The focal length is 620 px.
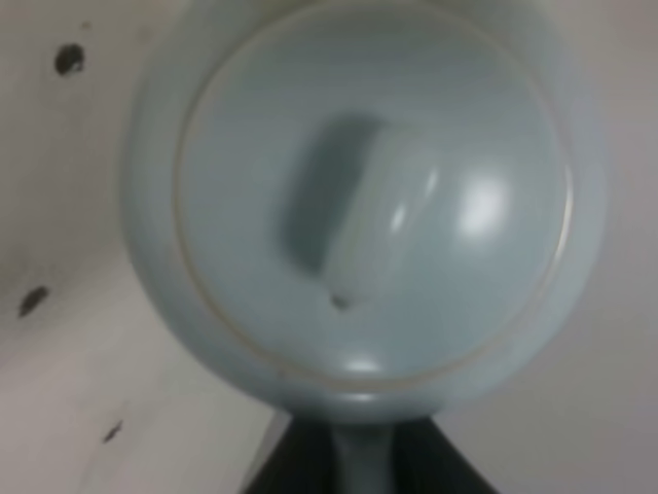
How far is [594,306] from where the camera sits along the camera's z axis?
16.85 inches

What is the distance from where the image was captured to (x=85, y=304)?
233mm

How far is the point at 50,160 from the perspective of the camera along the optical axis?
187mm

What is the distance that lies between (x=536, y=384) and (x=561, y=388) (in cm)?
1.9

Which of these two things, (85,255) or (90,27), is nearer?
(90,27)

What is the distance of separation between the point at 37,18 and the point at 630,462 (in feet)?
1.57

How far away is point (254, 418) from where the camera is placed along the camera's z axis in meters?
0.47

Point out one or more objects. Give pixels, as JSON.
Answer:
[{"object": "handle", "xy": [360, 459]}]

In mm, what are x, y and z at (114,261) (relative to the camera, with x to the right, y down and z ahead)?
(-80, 4, 235)

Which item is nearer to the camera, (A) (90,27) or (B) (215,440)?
(A) (90,27)

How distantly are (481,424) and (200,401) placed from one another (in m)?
0.21

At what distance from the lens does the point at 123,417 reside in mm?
305

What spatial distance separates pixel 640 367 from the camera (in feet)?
1.46

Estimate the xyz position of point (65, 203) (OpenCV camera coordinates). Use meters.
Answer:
(-0.084, -0.015, 0.200)

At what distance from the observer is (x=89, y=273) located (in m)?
0.23

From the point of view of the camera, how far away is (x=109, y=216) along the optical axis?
0.22 metres

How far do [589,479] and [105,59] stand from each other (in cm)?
45.0
